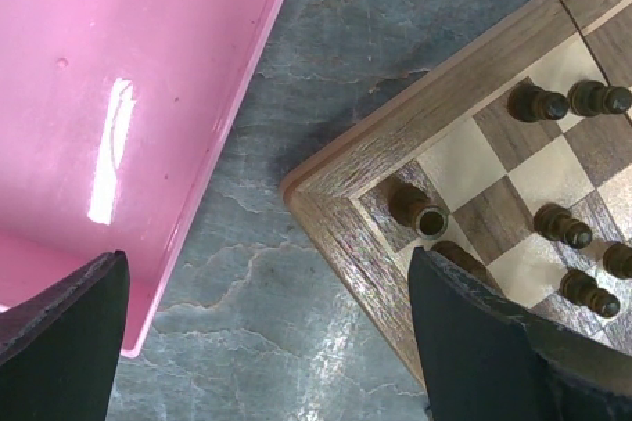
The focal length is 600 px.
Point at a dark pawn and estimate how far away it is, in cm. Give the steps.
Location: (582, 292)
Edges: (564, 278), (617, 311)
Size in the image = √((617 - 564)² + (311 - 278)²) = 62 px
Actual size ≈ 2.6 cm
Depth = focal length × actual size / size in the image = 600 × 2.6 / 62 = 25.2 cm
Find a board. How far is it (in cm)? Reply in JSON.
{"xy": [492, 165], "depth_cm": 26.0}
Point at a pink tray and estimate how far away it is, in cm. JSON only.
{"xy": [14, 10], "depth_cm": 25.1}
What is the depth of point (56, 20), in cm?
25.3
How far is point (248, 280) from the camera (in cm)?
28.6
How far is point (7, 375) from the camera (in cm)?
8.1
